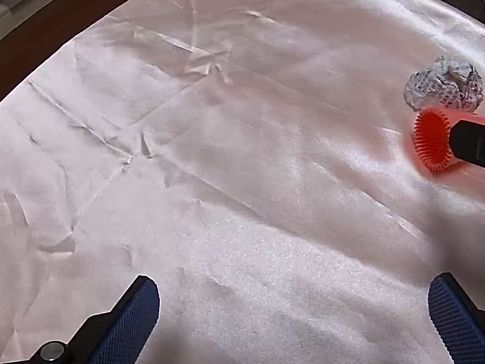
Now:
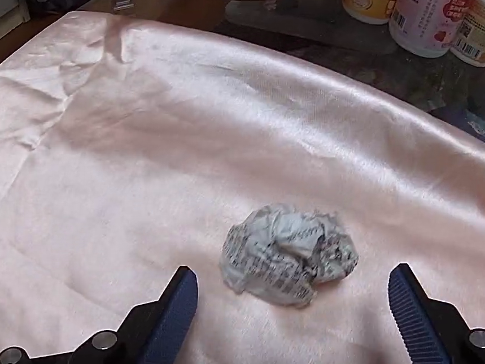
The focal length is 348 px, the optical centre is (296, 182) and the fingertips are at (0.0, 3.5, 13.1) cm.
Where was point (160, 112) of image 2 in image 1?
[350, 12]
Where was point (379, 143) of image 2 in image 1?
out of view
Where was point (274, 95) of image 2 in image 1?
[422, 16]
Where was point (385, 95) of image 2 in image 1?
out of view
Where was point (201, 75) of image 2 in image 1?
out of view
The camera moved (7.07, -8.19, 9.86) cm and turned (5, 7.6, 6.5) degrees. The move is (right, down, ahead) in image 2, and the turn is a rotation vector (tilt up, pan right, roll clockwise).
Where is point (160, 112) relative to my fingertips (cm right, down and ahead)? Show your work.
Match in image 1: (350, 12)
Lens distortion: too large to triangulate
Depth by eye ≈ 18.3 cm
Right of the camera ≈ -7.6 cm
Down from the camera ≈ -4.0 cm
From the fingertips = (right, down, depth) - fingertips = (-7.6, -4.0, 18.3) - (0.0, 3.5, 13.1) = (-7.6, -7.5, 5.2) cm
If I closed now, would that point be between the fingertips? no
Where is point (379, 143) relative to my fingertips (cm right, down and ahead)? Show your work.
Match in image 1: out of view, so can't triangulate
Depth by eye ≈ 18.4 cm
Right of the camera = (x - centre x) × depth / focal length = (379 - 296) × 18.4 / 348 = 4.4 cm
Down from the camera = (y - centre y) × depth / focal length = (143 - 182) × 18.4 / 348 = -2.1 cm
From the fingertips = (right, down, depth) - fingertips = (4.4, -2.1, 18.4) - (0.0, 3.5, 13.1) = (4.4, -5.6, 5.3) cm
If I closed now, would that point be between the fingertips? no
